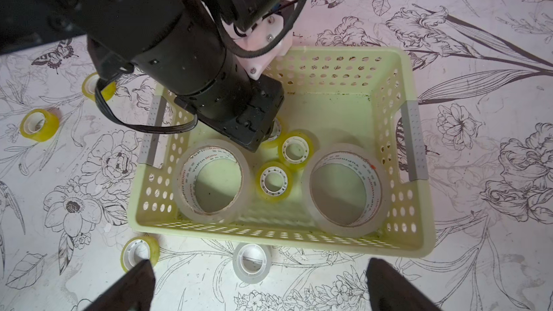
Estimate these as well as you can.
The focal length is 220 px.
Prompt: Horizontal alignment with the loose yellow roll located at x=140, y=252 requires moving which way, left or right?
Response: My answer: left.

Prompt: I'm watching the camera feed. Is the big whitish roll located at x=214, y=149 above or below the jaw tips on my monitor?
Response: In the picture, the big whitish roll located at x=214, y=149 is above the jaw tips.

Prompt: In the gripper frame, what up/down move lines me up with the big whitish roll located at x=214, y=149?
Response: The up/down offset of the big whitish roll located at x=214, y=149 from the tool axis, in the end effector's frame, is 46 millimetres down.

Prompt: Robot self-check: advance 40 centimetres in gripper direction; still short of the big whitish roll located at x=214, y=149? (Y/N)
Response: N

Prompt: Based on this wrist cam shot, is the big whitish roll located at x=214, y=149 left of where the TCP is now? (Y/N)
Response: Y

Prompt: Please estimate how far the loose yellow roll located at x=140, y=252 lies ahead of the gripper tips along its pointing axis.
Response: It's 146 millimetres.

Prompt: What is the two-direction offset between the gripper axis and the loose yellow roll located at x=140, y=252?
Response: Move 164 millimetres to the left and 164 millimetres down.

